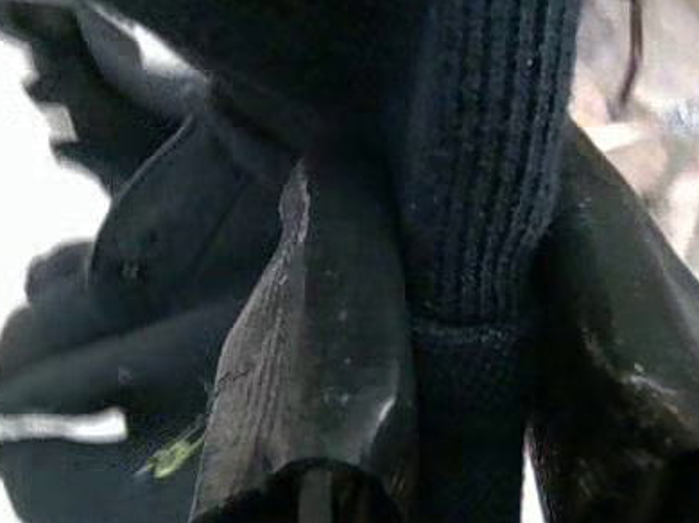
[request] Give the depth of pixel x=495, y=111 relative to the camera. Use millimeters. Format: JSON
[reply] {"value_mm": 58}
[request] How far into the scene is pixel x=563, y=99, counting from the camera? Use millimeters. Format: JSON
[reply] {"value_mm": 59}
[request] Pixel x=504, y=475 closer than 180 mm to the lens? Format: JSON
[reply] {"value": true}
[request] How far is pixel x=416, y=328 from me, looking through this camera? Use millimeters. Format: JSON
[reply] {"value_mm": 64}
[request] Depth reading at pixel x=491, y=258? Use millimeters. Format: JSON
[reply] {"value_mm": 63}
